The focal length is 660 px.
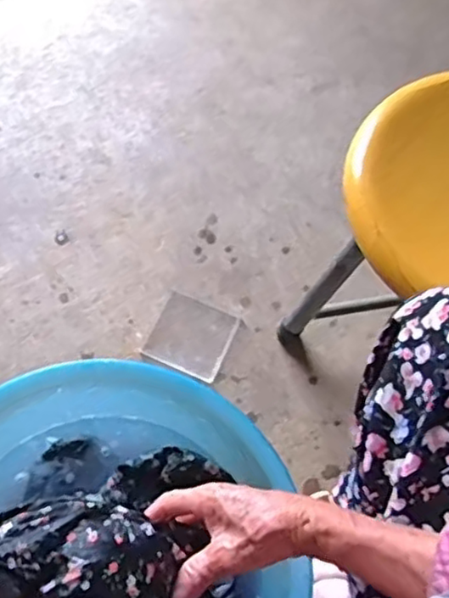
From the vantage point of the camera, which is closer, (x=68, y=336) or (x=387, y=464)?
(x=387, y=464)

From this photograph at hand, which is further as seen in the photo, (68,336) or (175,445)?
(68,336)

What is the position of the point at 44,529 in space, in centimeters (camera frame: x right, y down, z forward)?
(-11.9, 15.3, 42.2)

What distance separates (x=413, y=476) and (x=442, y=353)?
3.52 inches

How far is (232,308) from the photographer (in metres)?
0.868

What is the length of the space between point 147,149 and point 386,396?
0.613m

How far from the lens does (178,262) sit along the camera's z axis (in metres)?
0.891

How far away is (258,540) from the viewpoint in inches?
17.72

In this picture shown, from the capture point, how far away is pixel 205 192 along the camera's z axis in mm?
952

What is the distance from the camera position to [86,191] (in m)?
0.940

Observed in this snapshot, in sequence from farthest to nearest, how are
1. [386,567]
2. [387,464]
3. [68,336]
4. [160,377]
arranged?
[68,336] → [160,377] → [387,464] → [386,567]

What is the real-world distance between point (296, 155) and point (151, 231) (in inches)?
10.07

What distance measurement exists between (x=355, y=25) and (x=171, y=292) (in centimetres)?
60.1

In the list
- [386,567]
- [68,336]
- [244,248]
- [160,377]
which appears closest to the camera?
[386,567]

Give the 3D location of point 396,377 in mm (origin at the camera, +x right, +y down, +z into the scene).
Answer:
(128, 60, 497)

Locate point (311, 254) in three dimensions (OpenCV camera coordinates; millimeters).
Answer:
(119, -60, 916)

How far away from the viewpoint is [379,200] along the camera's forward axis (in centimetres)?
60.7

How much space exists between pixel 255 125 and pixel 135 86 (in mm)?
198

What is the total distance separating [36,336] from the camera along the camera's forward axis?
2.719ft

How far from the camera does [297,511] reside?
449 millimetres

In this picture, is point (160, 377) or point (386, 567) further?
point (160, 377)

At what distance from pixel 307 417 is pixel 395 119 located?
0.364 m

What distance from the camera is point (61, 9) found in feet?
3.626
